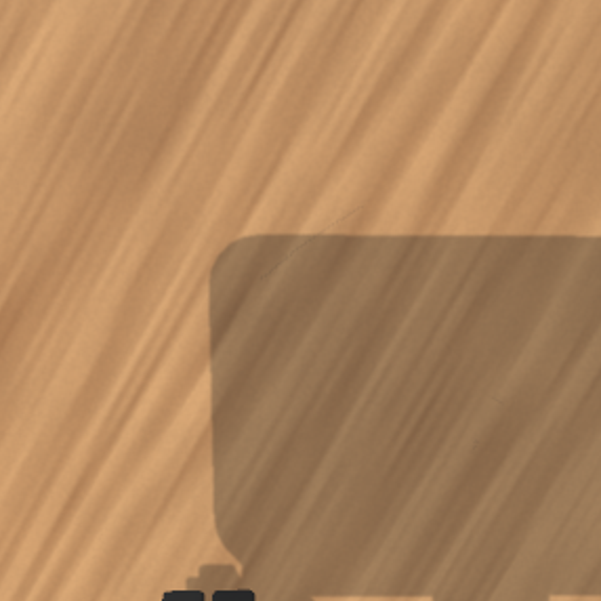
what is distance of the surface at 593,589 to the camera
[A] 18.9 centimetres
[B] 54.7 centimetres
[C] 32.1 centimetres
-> A
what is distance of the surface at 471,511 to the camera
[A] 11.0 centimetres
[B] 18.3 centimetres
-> B
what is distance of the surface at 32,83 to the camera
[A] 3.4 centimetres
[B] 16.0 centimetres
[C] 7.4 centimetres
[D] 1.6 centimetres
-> B
